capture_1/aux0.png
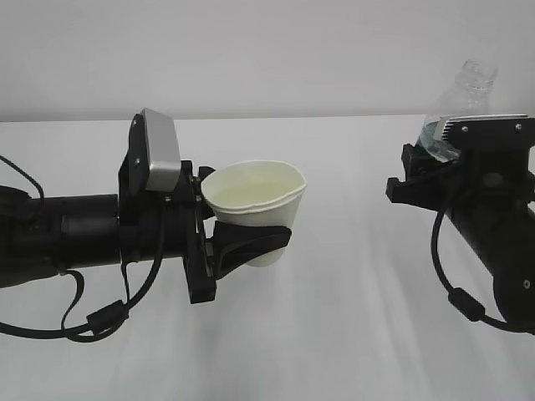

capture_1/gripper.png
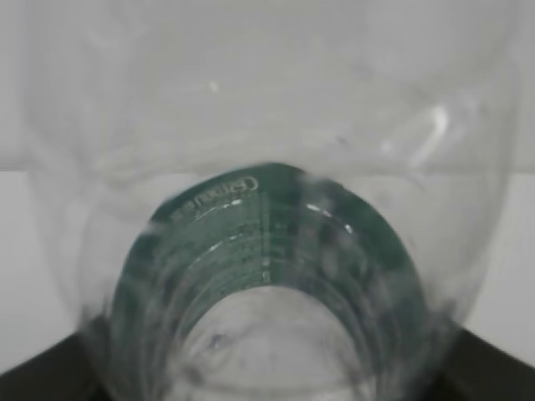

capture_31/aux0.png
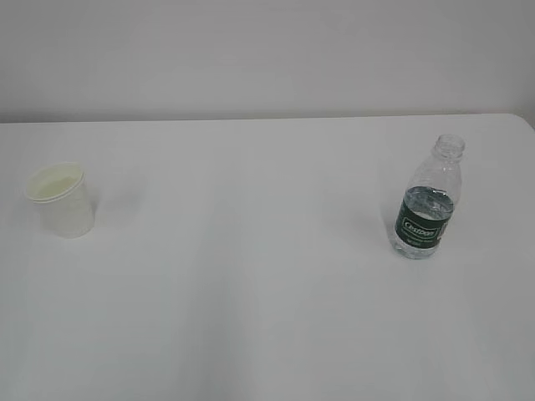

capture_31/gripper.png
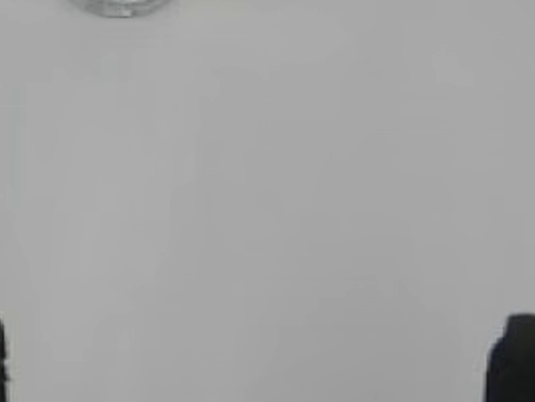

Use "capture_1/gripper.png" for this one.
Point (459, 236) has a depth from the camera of 361 mm.
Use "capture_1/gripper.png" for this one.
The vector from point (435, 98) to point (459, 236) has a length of 145 mm.
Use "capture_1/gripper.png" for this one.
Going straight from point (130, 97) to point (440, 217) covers 315 mm.
